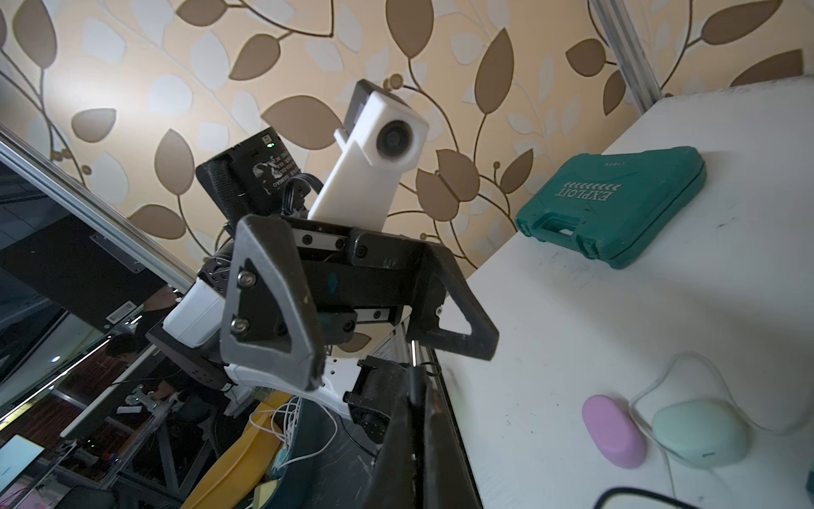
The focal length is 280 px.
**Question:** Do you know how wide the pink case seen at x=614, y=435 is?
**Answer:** 41 mm

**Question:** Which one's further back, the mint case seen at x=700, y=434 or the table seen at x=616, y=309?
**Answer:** the table

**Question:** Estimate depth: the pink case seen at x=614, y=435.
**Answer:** 273 mm

